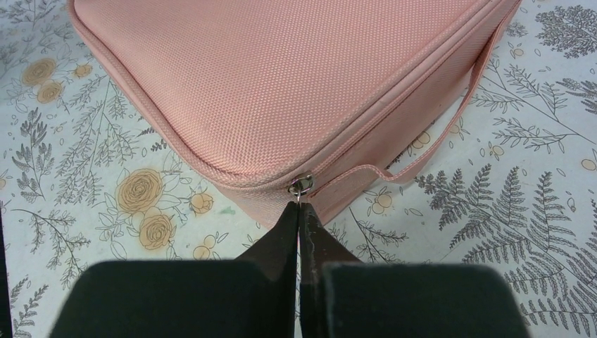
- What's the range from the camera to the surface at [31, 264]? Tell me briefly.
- About 9.1 in.
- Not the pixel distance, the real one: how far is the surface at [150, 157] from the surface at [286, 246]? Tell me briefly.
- Roughly 8.4 in.
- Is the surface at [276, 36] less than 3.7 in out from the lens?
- No
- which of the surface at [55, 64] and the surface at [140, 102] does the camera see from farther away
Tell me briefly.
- The surface at [55, 64] sits farther back.
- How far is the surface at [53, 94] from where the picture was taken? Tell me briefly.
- Looks like 12.2 in.
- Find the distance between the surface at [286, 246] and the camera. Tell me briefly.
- The depth is 3.6 in.
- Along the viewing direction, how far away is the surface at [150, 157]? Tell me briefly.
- 10.2 in from the camera.
